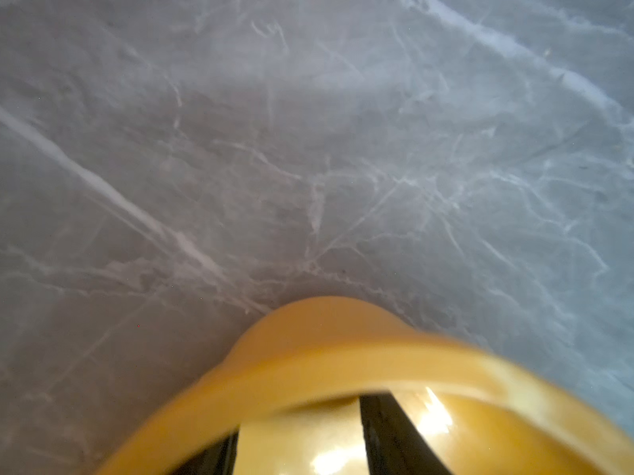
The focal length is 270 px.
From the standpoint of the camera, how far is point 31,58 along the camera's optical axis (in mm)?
86

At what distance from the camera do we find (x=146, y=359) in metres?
0.10

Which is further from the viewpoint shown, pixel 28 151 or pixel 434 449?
pixel 434 449

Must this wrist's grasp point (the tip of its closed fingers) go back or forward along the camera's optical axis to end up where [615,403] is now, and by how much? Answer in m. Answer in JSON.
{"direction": "forward", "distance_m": 0.018}

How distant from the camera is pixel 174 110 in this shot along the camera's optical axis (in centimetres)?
9.1

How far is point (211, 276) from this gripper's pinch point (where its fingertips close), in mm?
48

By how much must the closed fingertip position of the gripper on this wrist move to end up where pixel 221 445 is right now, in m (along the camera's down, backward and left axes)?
(0.002, 0.025, 0.019)

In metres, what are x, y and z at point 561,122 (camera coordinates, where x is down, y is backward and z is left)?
(-0.040, -0.103, -0.090)

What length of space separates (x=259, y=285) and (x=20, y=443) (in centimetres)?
10.5

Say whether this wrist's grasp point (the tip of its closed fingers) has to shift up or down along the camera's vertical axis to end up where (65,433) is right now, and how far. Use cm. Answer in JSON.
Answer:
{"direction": "down", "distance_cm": 1.9}

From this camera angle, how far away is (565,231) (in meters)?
0.11

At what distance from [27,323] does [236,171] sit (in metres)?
0.09

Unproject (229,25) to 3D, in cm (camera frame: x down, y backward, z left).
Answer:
(-7.0, -9.1, 3.1)

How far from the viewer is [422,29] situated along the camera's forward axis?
0.10 meters

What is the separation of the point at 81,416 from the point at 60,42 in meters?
0.13

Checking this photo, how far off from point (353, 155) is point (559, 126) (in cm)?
7.7

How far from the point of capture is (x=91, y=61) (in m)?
0.09

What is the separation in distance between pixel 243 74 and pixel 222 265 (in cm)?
6.4

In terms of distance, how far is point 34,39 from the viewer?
8.6 cm

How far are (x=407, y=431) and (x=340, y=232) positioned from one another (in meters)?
0.06

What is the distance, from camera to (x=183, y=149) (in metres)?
0.09

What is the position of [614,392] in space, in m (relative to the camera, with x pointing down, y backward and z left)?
(0.056, -0.112, -0.115)

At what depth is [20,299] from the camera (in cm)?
9.0
